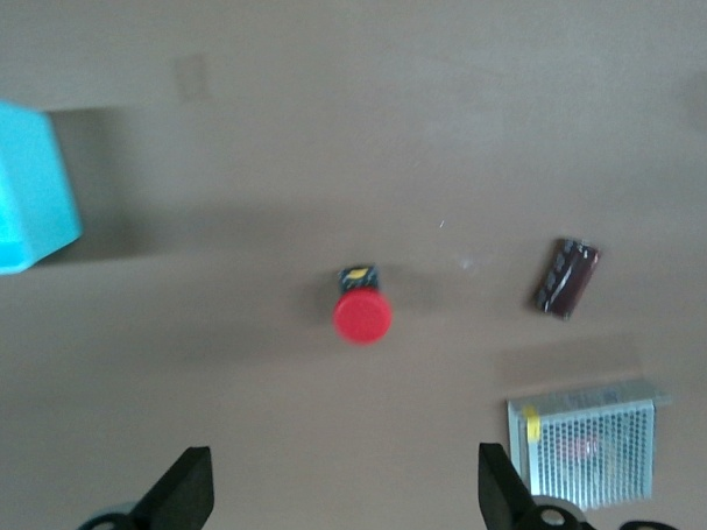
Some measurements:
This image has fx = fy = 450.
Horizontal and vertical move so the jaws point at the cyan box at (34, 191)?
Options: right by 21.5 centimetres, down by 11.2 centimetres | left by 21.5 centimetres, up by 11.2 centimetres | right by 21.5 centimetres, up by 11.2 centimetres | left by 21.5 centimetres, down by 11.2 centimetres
left by 21.5 centimetres, up by 11.2 centimetres

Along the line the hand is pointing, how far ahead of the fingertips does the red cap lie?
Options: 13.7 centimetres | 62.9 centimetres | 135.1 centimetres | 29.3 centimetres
13.7 centimetres

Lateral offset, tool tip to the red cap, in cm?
Right by 0.1 centimetres.

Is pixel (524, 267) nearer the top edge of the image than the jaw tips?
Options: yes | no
yes

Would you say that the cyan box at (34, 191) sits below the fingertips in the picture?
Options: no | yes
no

